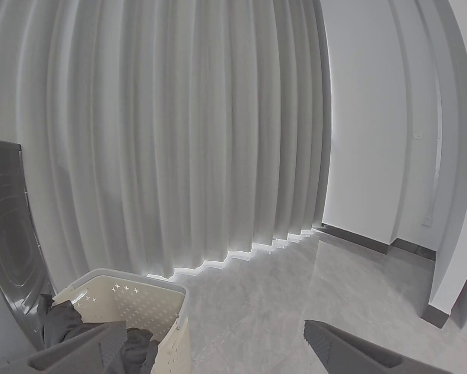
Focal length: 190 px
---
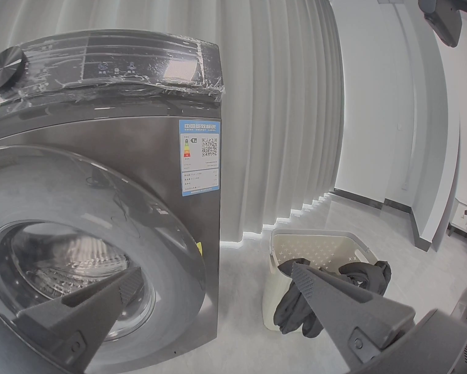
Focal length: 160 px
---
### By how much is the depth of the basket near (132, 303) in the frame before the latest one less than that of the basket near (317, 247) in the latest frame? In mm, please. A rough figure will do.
101 mm

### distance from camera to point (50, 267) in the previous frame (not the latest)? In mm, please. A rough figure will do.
617 mm

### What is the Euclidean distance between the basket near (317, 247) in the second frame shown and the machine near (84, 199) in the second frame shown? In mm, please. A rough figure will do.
760 mm

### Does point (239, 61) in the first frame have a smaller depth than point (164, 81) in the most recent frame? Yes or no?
No

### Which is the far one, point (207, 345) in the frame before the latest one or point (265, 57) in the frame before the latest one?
Point (265, 57) in the frame before the latest one

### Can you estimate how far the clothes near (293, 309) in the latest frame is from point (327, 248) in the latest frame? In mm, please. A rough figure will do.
362 mm

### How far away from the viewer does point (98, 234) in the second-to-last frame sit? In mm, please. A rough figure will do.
823 mm

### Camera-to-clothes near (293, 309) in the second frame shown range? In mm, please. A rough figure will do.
355 mm

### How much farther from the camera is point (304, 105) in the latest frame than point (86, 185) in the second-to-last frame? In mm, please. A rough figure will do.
443 mm

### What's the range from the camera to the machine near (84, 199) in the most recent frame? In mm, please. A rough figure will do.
127 mm

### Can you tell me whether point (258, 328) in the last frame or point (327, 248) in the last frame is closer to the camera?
Point (258, 328) in the last frame

